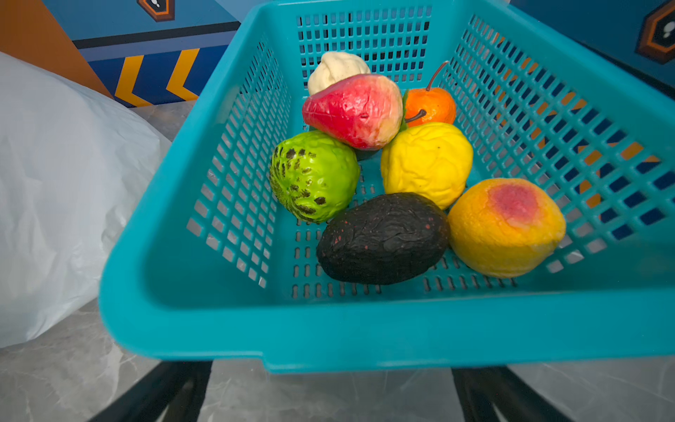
| Distance (the surface at (350, 359), the surface at (261, 80)) | 23 cm. |
| excess range of the surface at (419, 97) relative to the surface at (350, 359) | 18 cm. |
| depth at the surface at (172, 260) | 9 cm. |
| depth of the surface at (257, 204) | 17 cm. |
| the surface at (295, 362)/the surface at (261, 80) farther from lens | The surface at (261, 80). |
| depth reading for the surface at (83, 144) | 16 cm. |
| the surface at (257, 204) distance from the surface at (172, 260) | 8 cm. |
